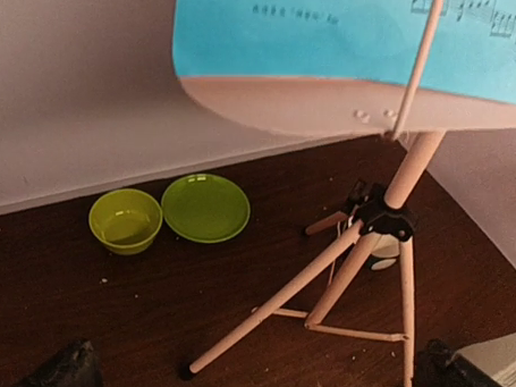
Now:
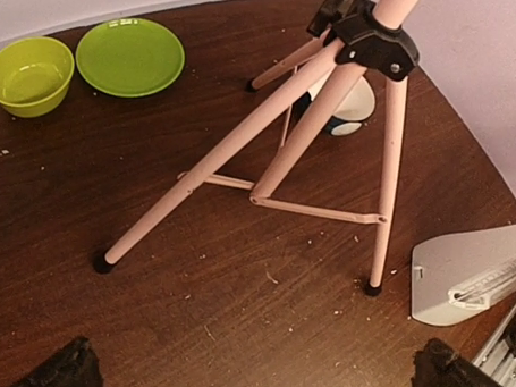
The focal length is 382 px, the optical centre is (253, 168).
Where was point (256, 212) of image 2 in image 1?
[309, 336]
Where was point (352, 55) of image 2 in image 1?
[370, 228]
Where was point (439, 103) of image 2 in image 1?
[469, 229]
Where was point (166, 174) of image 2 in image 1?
[237, 305]
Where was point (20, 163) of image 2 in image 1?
[117, 291]
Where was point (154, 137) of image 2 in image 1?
[227, 276]
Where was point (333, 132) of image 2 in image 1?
[373, 267]
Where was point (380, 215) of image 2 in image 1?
[404, 334]
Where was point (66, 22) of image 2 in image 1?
[150, 172]
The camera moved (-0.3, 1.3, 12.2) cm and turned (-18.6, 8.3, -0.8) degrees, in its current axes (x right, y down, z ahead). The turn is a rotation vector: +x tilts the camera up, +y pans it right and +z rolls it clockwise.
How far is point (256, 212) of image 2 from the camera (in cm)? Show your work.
Same point in image 1: (309, 336)
Lens distortion: too large to triangulate
Depth by eye ≈ 44.9 cm
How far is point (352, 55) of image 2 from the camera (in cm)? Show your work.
Same point in image 1: (370, 228)
Lens distortion: too large to triangulate
Depth by eye ≈ 21.5 cm
